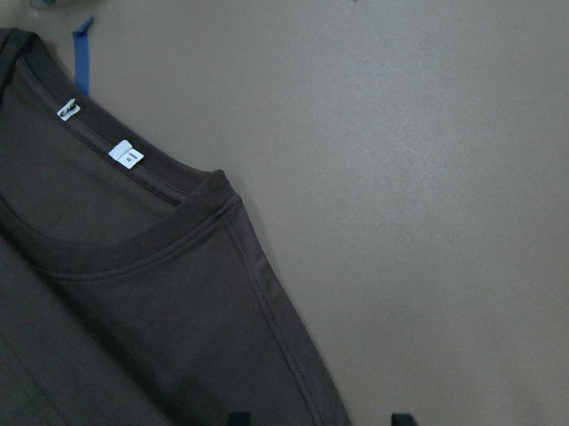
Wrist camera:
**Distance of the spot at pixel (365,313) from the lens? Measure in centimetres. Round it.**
The camera is 21 centimetres from the spot at pixel (365,313).

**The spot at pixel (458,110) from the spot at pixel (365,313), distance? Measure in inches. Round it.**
My estimate is 5 inches.

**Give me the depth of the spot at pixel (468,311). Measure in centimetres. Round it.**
Maybe 20 centimetres.

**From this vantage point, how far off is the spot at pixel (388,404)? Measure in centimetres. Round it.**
Approximately 19 centimetres.

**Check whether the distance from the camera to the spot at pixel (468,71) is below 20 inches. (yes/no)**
yes

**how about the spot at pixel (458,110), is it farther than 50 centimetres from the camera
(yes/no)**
no

